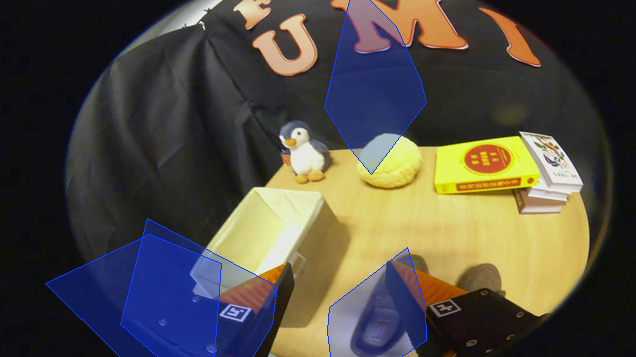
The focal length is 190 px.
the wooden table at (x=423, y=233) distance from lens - 12.8 in
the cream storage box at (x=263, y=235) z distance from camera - 16.6 in
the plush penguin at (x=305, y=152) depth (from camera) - 23.0 in
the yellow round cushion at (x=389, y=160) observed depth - 16.1 in
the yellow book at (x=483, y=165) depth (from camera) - 12.1 in
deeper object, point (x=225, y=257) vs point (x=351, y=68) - point (x=351, y=68)
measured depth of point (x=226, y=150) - 35.6 in
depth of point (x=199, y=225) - 29.7 in
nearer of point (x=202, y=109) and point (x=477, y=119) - point (x=477, y=119)
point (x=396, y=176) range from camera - 16.3 in
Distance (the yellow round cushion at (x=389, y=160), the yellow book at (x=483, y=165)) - 9.4 in
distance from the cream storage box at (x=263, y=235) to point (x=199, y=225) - 22.1 in
